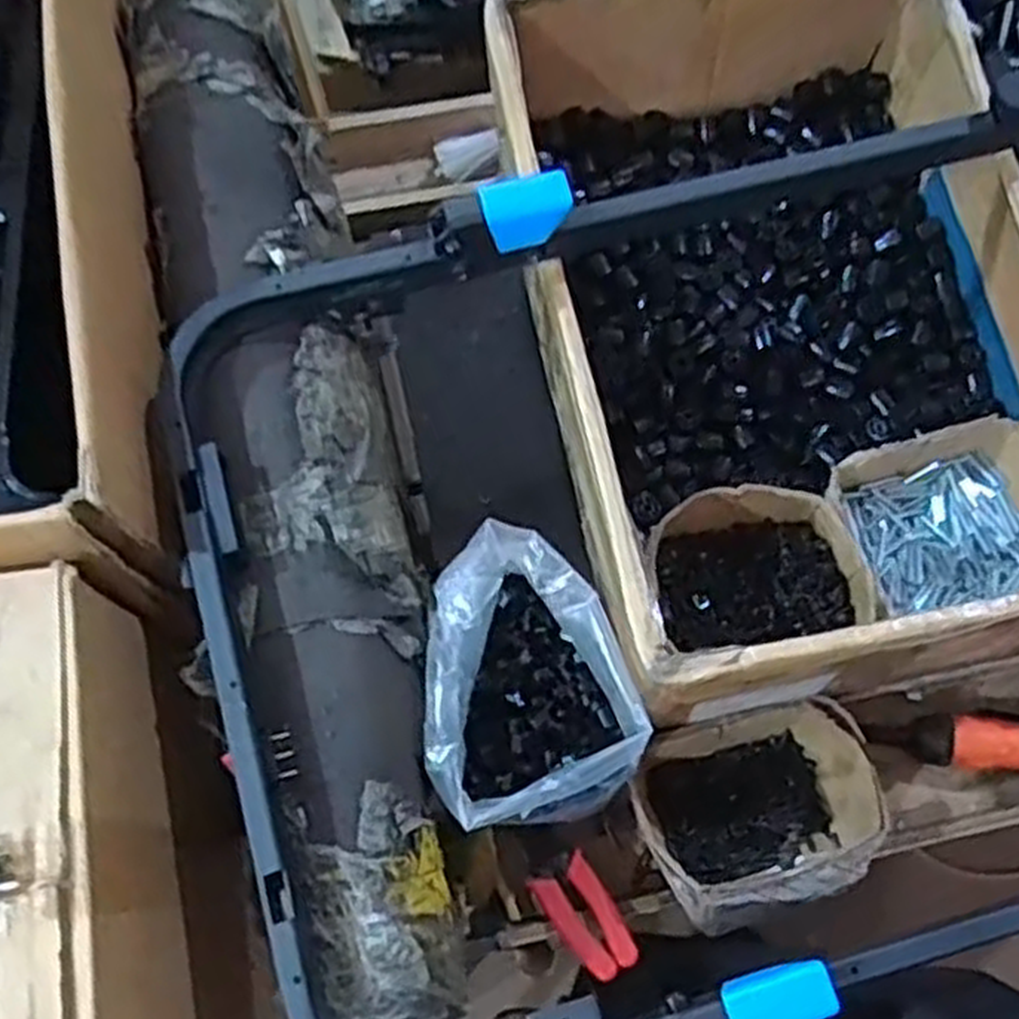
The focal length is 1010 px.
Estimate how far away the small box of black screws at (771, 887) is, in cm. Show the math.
Endpoints: (647, 850), (876, 769)
Actual span ≈ 17.9 cm
Span in the image = √((876 − 647)² + (850 − 769)²) = 243 px
Depth = focal length × actual span ÷ span in the image = 1010 × 17.9 ÷ 243 = 74.4 cm
